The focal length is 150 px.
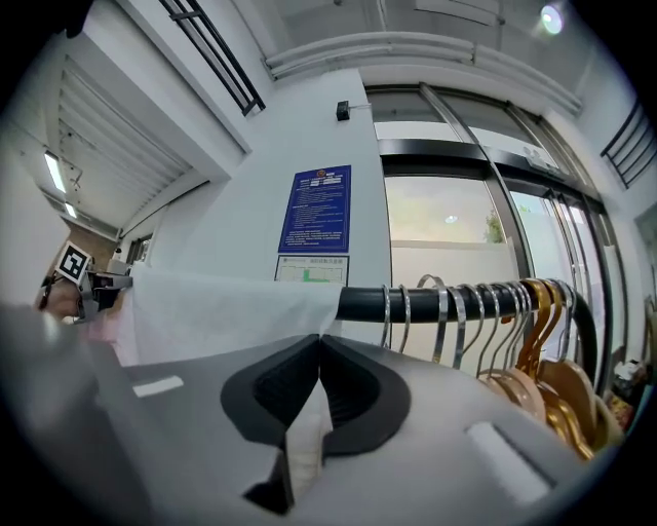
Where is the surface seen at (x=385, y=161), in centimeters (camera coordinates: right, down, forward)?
(42.7, -71.6, 97.6)

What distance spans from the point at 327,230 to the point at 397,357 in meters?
0.56

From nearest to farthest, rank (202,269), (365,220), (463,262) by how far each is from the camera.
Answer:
(365,220)
(463,262)
(202,269)

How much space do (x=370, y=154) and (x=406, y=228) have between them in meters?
0.46

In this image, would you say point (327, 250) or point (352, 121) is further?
point (352, 121)

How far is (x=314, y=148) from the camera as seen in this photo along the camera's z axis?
0.79 m

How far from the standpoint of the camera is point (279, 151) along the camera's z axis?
89.3 cm

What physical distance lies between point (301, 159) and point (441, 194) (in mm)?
935

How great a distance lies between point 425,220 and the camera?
2.748 feet

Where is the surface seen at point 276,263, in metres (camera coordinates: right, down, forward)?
(-0.207, 0.013, 0.625)

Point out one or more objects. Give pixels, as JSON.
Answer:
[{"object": "rail", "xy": [412, 302]}]

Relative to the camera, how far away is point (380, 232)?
54.6 cm

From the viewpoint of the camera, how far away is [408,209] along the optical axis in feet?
2.91

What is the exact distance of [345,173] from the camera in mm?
668

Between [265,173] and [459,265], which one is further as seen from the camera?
[265,173]

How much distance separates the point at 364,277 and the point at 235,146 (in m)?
1.37

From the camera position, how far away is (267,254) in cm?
65.3

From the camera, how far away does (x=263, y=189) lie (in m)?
0.81
